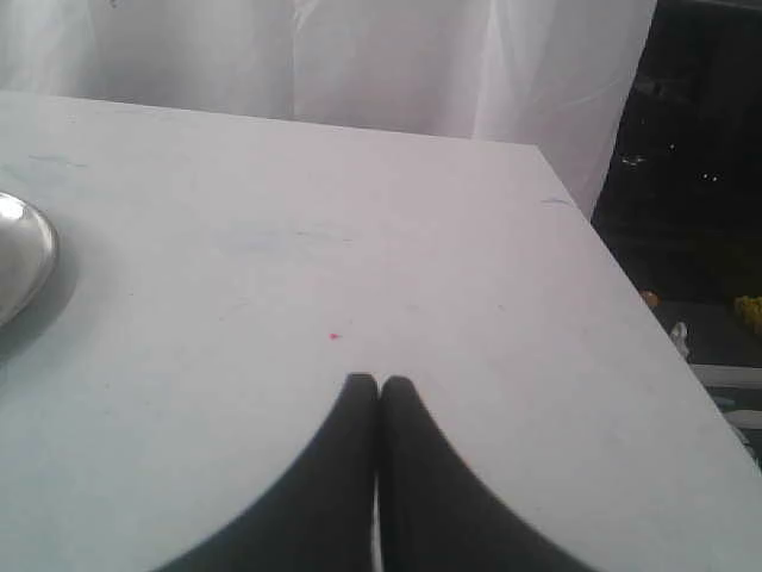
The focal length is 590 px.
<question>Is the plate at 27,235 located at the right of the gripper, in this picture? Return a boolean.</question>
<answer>False</answer>
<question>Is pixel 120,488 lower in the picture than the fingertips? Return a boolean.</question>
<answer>True</answer>
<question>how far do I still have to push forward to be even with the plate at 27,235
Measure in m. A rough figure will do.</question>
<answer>Roughly 0.32 m</answer>
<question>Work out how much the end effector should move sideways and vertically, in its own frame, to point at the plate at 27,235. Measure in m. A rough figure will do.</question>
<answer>Left: 0.26 m, then down: 0.07 m</answer>
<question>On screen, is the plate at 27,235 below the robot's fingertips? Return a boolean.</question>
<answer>False</answer>
